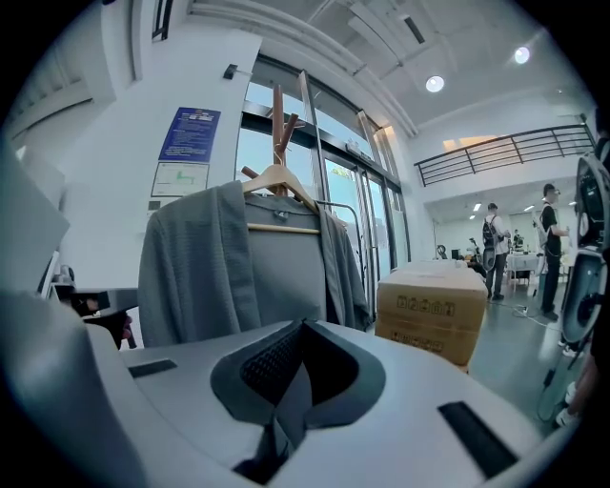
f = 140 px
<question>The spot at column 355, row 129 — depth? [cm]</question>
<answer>Somewhere near 244.0 cm.</answer>
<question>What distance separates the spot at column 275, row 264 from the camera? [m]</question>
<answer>The spot at column 275, row 264 sits about 0.244 m away.</answer>
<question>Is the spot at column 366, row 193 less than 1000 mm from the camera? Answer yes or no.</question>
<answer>no</answer>
